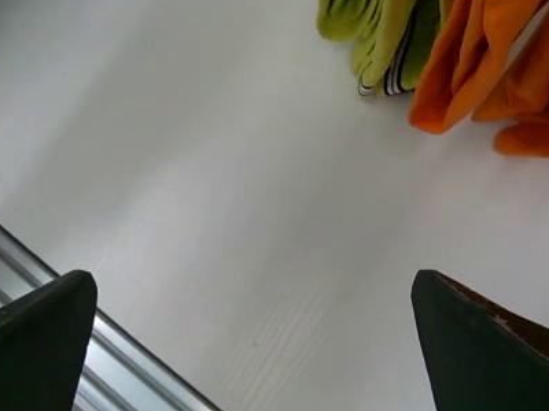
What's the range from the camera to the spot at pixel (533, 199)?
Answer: Approximately 43.1 cm.
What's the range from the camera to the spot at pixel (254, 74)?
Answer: Approximately 51.2 cm.
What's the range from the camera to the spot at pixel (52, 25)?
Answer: Approximately 57.8 cm.
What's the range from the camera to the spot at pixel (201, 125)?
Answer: Approximately 50.9 cm.
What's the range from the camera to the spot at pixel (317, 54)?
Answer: Approximately 50.4 cm.
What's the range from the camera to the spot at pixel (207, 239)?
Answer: Approximately 47.6 cm.
